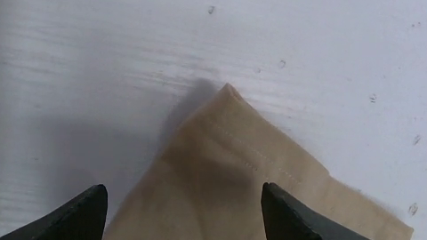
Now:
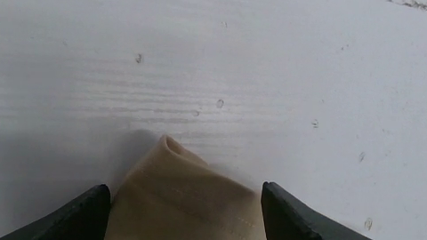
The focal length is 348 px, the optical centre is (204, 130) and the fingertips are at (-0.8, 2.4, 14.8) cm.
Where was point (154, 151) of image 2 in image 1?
[216, 97]
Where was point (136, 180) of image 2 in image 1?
[196, 122]
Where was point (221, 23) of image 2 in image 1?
out of view
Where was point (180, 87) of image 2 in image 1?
[245, 43]
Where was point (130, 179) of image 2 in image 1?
[190, 120]
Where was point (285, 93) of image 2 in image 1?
[347, 63]
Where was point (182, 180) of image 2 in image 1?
[239, 130]
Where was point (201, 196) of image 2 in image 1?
[255, 147]
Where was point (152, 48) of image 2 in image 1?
[225, 2]
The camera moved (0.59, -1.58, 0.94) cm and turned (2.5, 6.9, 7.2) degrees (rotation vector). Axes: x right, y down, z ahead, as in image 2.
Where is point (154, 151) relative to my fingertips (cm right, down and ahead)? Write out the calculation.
Same point in image 1: (216, 97)
Lens distortion: small
Without the rotation = (216, 97) rotated by (-2.5, -6.9, -7.2) degrees = (171, 114)
Disparity in y = 114 - 151 = -37 px
Pixels from centre = 114 - 130 = -16 px
Depth = (focal length * move down - pixels from centre * move ahead) / disparity = (348 * (-1.58) - (-16) * 0.94) / (-37) = (-549.84 - (-15.04)) / (-37) = -534.8 / (-37) = 14.5 cm
Right of the camera = (x - centre x) * depth / focal length = (154 - 204) * 14.5 / 348 = -2.1 cm
Down from the camera = (y - centre y) * depth / focal length = (151 - 130) * 14.5 / 348 = 0.9 cm
From the fingertips = (right, down, depth) - fingertips = (-2.1, 0.9, 14.5) - (-0.8, 2.4, 14.8) = (-1.3, -1.5, -0.3) cm
Between the fingers? maybe
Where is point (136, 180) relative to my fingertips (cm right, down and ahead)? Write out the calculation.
Same point in image 1: (196, 122)
Lens distortion: small
Without the rotation = (196, 122) rotated by (-2.5, -6.9, -7.2) degrees = (154, 141)
Disparity in y = 141 - 180 = -39 px
Pixels from centre = 141 - 130 = 11 px
Depth = (focal length * move down - pixels from centre * move ahead) / disparity = (348 * (-1.58) - 11 * 0.94) / (-39) = (-549.84 - 10.34) / (-39) = -560.18 / (-39) = 14.4 cm
Right of the camera = (x - centre x) * depth / focal length = (136 - 204) * 14.4 / 348 = -2.8 cm
Down from the camera = (y - centre y) * depth / focal length = (180 - 130) * 14.4 / 348 = 2.1 cm
From the fingertips = (right, down, depth) - fingertips = (-2.8, 2.1, 14.4) - (-0.8, 2.4, 14.8) = (-2.0, -0.3, -0.4) cm
Between the fingers? yes
